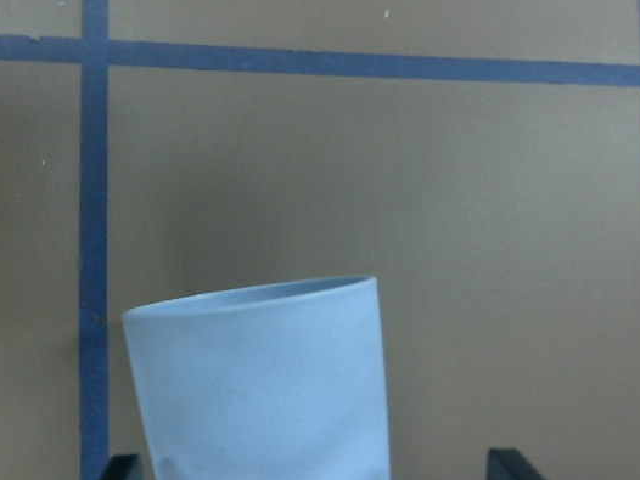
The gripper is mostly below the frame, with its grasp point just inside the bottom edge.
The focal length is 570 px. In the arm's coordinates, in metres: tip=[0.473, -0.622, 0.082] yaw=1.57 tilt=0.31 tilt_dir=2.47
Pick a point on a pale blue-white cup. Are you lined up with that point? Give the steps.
Pale blue-white cup: pixel (259, 380)
Where the gripper would land: (286, 444)
Offset right in the image ≈ -0.010 m
Offset up in the image ≈ 0.022 m
Image right, in the arm's axes = (cos(yaw), sin(yaw)) = (cos(1.57), sin(1.57)) = (0.001, 1.000)
Image up, in the arm's axes = (-sin(yaw), cos(yaw)) = (-1.000, 0.001)
Move = offset right · image right + offset up · image up = -0.010 · (0.001, 1.000) + 0.022 · (-1.000, 0.001) = (-0.022, -0.010) m
Goal = tip + move = (0.473, -0.622) + (-0.022, -0.010) = (0.451, -0.632) m
Distance to move = √((-0.022)² + (-0.010)²) = 0.024 m
Lined up (within 0.02 m)? 0.024 ≥ 0.02, so no
